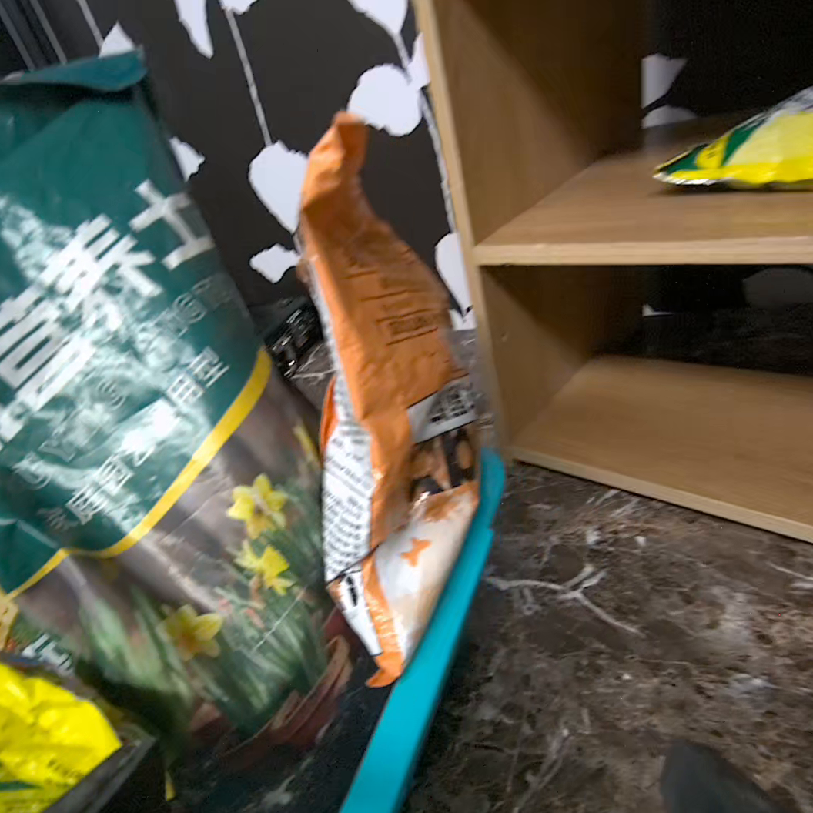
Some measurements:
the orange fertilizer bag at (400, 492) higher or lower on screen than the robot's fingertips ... higher
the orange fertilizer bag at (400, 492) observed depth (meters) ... 0.199
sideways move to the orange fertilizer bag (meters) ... 0.004 to the left
